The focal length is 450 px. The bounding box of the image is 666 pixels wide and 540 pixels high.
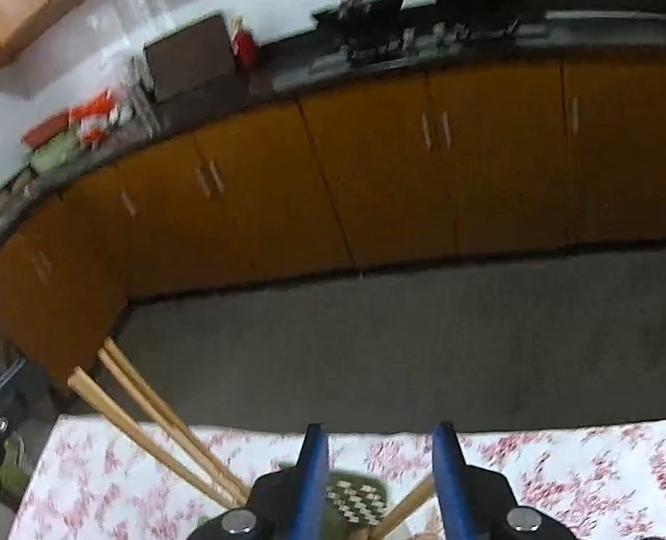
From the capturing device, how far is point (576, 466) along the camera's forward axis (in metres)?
0.340

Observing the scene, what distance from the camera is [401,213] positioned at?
146.9cm

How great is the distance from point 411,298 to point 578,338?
0.585 m

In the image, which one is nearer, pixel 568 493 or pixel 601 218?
pixel 568 493

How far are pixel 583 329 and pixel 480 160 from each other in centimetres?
60.7

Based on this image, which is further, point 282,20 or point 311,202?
point 282,20

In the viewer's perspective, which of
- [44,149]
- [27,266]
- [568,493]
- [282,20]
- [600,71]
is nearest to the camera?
[568,493]

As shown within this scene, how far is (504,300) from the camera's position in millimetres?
1384

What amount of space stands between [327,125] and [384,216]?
0.370m

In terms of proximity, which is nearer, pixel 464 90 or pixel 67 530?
pixel 67 530

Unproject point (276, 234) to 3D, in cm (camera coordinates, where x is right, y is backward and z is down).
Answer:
(-20.7, -162.3, -13.3)

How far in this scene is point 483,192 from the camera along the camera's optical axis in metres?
1.350

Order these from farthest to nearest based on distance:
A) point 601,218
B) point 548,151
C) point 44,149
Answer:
point 44,149
point 601,218
point 548,151

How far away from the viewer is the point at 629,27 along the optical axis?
1071 mm

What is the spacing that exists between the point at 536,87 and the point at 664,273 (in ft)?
2.590

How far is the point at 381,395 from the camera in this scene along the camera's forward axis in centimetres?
124.7

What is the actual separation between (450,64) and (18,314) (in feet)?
5.658

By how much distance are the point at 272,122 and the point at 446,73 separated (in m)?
0.538

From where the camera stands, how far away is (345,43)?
4.591 feet

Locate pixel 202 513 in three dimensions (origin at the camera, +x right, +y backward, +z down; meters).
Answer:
(-0.150, -0.421, 0.260)

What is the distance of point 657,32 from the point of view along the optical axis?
3.284 feet

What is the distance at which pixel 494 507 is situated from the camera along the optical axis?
76 millimetres

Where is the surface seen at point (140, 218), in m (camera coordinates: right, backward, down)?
(-0.774, -1.676, -0.222)
